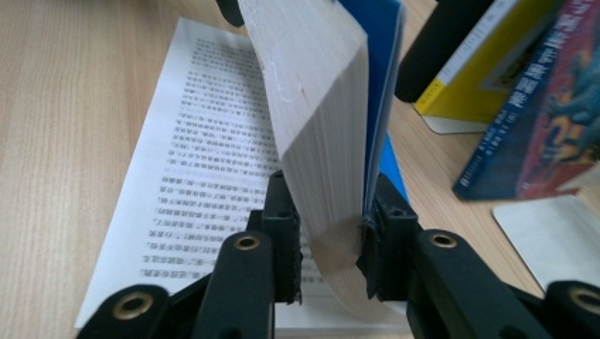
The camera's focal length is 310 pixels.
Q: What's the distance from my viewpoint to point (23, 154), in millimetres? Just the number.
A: 170
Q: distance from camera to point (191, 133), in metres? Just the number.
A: 0.215
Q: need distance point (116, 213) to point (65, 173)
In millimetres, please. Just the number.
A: 39
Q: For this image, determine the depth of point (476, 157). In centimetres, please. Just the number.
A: 24.3
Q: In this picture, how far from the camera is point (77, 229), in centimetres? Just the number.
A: 15.6
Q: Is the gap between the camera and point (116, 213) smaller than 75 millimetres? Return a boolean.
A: False
